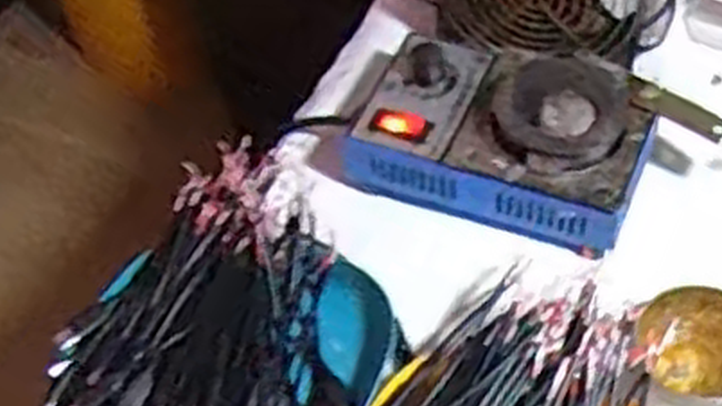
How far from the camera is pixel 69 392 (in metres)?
0.50

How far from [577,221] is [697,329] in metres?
0.08

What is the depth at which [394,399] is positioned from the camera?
1.602 feet

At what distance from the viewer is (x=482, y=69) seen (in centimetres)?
60.8

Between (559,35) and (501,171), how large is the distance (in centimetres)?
11.0

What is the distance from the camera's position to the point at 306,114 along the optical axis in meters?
0.65

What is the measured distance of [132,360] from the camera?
50.7cm

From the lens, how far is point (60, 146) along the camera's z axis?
1530 mm

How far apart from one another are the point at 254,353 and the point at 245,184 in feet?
0.28

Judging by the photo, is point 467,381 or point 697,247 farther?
point 697,247

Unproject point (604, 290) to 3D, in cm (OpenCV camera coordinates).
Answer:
(11.3, 4.0, 50.2)

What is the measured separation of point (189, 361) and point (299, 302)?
6.0cm

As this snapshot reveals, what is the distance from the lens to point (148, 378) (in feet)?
1.65

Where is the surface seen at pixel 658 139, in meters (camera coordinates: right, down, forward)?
(0.169, -0.037, 0.615)

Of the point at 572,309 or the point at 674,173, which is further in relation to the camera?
the point at 674,173

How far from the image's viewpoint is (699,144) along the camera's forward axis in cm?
61.0

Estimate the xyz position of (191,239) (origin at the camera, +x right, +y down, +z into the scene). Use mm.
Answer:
(-78, 18, 536)

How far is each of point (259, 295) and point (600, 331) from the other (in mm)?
162

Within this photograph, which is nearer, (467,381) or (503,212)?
(467,381)

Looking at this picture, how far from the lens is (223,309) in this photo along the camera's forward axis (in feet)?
1.72

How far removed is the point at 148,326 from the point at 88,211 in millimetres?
1082
